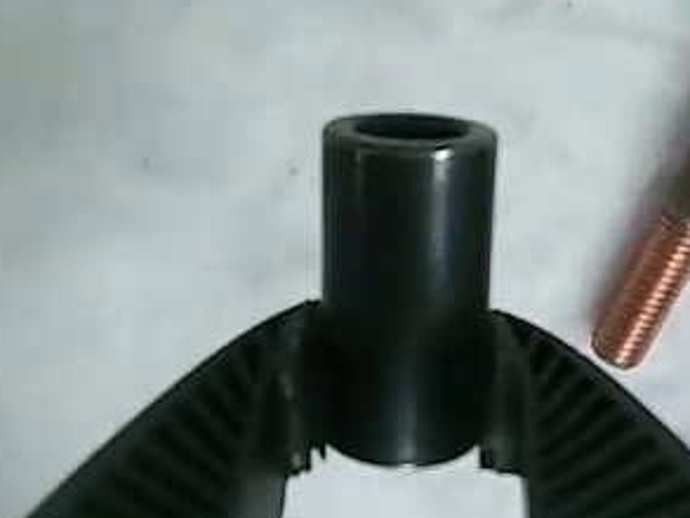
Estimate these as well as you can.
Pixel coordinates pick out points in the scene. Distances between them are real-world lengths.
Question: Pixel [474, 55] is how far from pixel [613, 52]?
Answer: 0.9 inches

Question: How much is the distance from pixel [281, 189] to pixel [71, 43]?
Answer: 1.5 inches

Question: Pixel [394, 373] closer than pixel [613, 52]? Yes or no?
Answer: yes

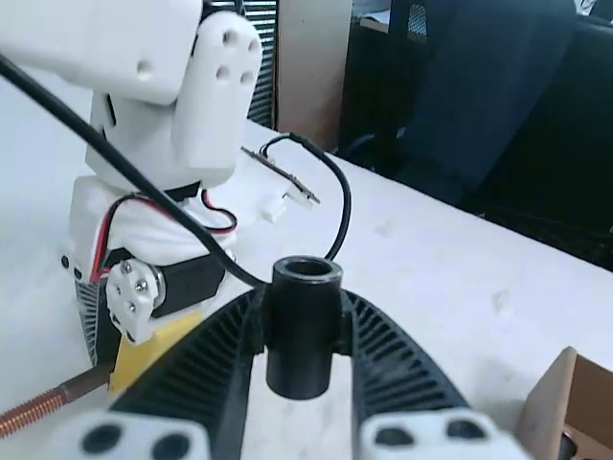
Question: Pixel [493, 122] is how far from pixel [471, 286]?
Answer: 9.7 inches

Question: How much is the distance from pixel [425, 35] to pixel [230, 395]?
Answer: 23.2 inches

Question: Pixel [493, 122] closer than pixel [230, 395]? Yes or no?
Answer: no

